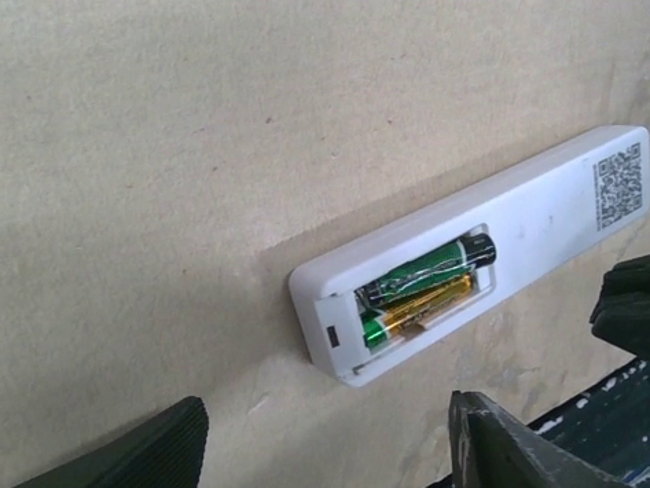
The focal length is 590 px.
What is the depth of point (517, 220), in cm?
19.0
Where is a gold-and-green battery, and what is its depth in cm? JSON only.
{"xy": [384, 320], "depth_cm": 17.1}
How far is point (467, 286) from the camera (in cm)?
18.6
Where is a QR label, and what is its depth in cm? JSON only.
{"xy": [617, 169], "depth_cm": 21.3}
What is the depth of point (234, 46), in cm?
14.8
